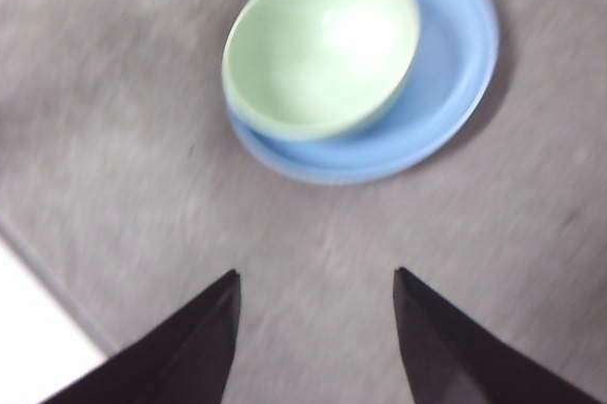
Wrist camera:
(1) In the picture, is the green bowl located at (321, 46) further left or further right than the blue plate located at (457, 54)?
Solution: left
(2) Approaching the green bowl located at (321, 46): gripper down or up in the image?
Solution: up
